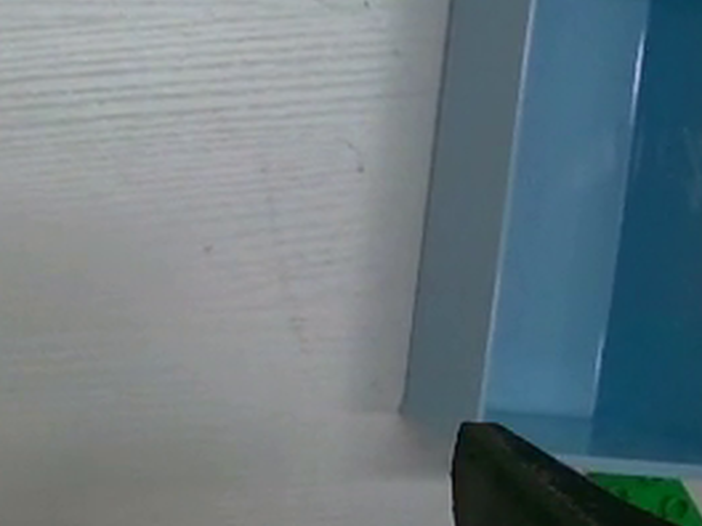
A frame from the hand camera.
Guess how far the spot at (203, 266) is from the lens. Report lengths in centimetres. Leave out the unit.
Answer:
34.7
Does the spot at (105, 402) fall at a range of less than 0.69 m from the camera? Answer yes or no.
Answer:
Yes
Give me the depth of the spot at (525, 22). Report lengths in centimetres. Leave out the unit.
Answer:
29.9
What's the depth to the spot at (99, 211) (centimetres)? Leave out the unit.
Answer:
33.8
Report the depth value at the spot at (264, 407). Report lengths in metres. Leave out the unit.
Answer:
0.352
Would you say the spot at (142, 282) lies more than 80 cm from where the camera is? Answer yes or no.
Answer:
No
